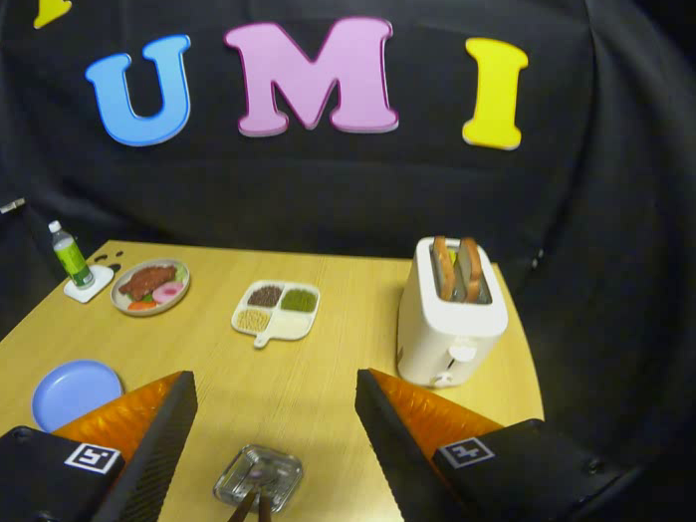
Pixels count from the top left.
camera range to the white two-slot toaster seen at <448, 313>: 37.4 cm
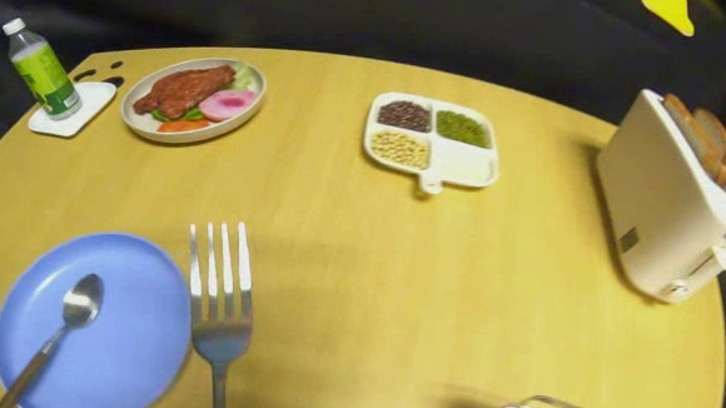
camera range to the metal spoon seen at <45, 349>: 25.2 cm
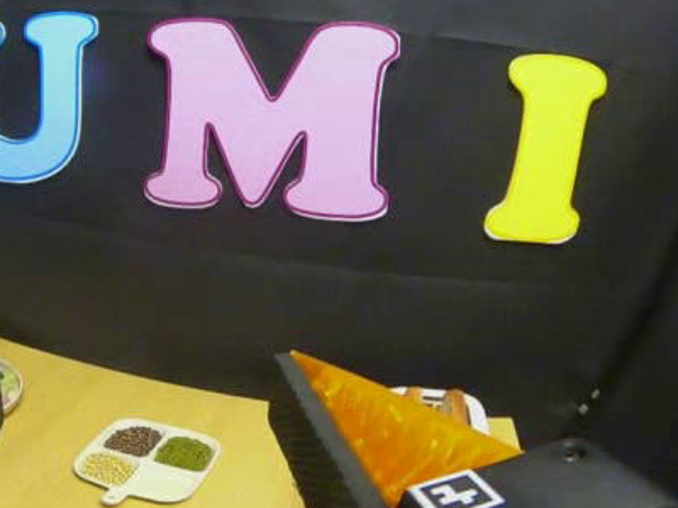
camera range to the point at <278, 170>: 76.6 cm
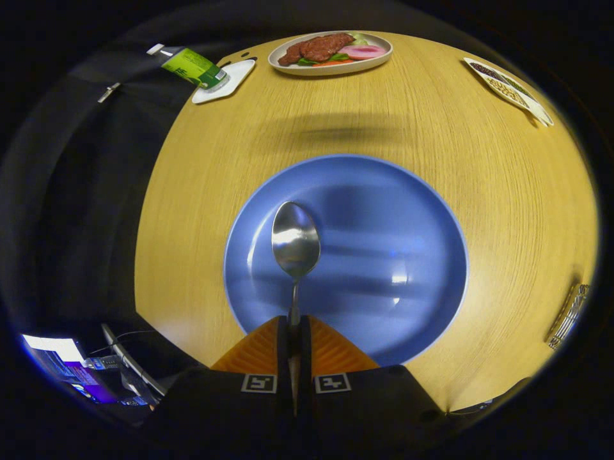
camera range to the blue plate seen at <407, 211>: 15.2 cm
